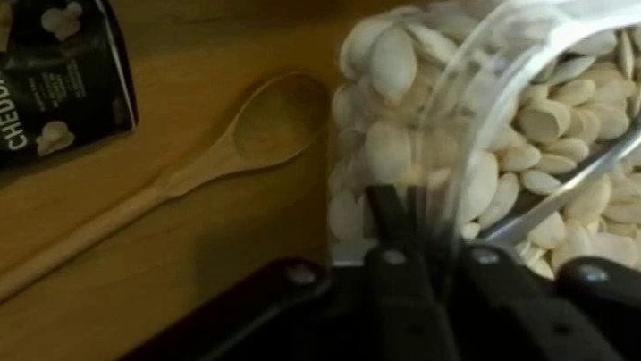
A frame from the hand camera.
Is it the case that pixel 145,70 is closer to the camera than pixel 21,87?

No

For this image, determine the depth of pixel 640,257. (Unit: m) Answer in a sentence.

Looking through the camera, pixel 640,257 is about 0.225 m away.

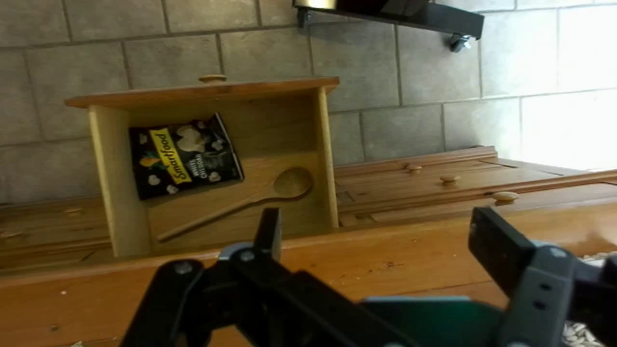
Is it the case that pixel 494,322 is closer to the camera than pixel 469,89?

Yes

For this image, determine the depth of pixel 140,216. (Unit: m) Answer in a sentence.

Looking through the camera, pixel 140,216 is about 0.597 m away.

